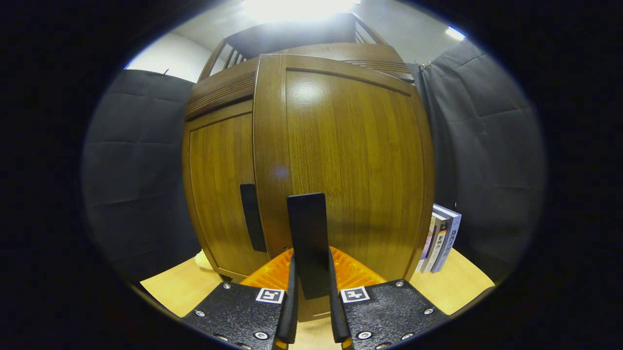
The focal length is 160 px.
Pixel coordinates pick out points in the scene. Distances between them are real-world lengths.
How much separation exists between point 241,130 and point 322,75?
0.195 metres

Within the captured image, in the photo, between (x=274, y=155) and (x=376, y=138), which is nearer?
(x=274, y=155)

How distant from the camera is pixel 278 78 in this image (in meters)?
0.138

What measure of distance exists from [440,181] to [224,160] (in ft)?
3.543

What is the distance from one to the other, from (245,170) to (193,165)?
0.165m

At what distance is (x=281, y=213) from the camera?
0.146 m

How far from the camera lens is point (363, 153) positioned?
0.184 m

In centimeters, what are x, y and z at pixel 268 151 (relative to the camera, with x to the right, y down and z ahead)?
(-4.3, -3.0, 14.6)

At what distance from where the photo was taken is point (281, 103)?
0.143m

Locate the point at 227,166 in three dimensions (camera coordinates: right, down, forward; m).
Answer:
(-0.176, -0.028, 0.285)

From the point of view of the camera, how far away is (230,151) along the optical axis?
0.281 meters

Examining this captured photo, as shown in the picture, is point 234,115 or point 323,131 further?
point 234,115

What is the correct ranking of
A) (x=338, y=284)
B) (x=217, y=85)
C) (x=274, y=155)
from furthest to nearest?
(x=217, y=85), (x=274, y=155), (x=338, y=284)

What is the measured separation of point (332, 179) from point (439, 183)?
0.967m

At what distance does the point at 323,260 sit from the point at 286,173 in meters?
0.100

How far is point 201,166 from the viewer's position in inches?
11.66

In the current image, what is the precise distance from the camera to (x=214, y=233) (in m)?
0.310

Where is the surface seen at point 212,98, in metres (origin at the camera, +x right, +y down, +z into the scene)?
(-0.243, -0.219, 0.273)

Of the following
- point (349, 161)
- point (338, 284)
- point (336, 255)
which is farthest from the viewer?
point (349, 161)

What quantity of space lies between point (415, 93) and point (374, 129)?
150 millimetres

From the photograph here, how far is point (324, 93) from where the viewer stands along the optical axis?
16.8 centimetres

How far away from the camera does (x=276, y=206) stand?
14.7 centimetres
